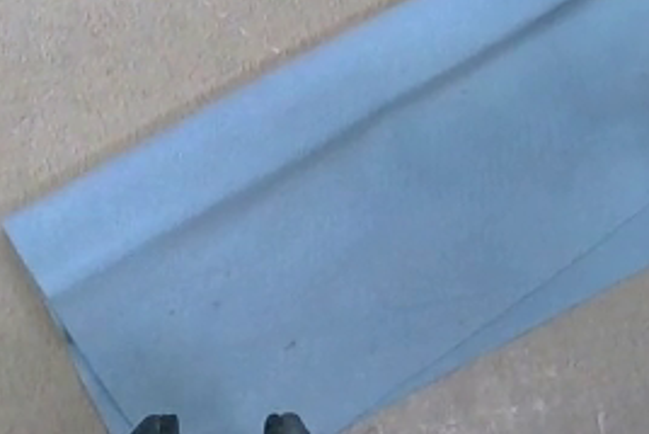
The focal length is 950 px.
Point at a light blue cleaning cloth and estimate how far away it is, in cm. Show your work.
Position in the image: (473, 161)
Edges: (315, 50), (482, 353)
Size in pixels = sqrt((482 - 315)^2 + (353 - 50)^2) = 346 px
Real size ≈ 6.7 cm
Distance = focal length * real size / size in pixels = 950 * 6.7 / 346 = 18.4 cm
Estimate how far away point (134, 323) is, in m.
0.167
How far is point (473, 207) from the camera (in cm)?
18.4
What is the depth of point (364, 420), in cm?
18.0
